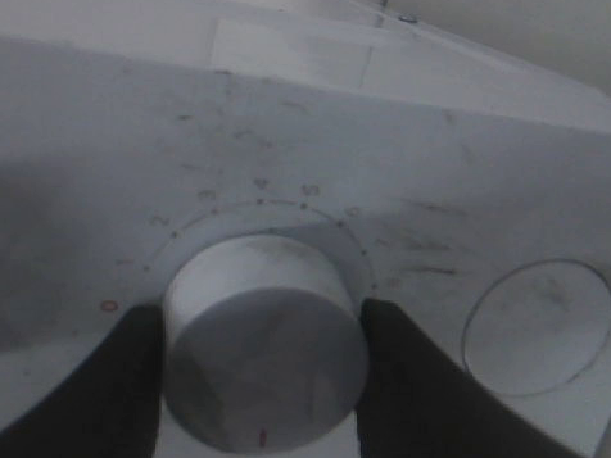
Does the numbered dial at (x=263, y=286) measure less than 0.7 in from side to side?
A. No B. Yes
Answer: A.
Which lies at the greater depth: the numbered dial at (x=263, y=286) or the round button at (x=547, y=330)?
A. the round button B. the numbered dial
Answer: A.
